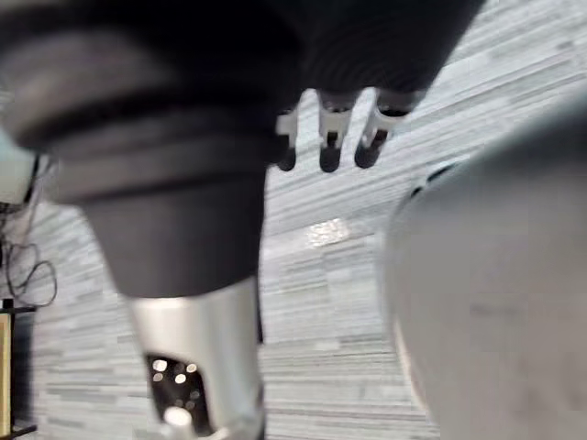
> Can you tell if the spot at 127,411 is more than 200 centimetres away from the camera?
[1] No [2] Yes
[1]
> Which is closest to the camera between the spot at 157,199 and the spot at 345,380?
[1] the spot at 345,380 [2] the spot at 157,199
[2]
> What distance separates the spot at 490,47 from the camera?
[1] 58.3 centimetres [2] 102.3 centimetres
[1]
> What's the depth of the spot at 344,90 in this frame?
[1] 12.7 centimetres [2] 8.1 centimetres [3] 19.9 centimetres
[2]
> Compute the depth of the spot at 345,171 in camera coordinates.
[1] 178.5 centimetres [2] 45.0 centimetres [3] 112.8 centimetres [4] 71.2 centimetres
[4]
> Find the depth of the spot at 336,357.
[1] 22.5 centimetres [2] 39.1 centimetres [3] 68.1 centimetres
[3]
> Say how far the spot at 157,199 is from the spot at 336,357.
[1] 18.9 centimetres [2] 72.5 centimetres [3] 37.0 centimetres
[2]
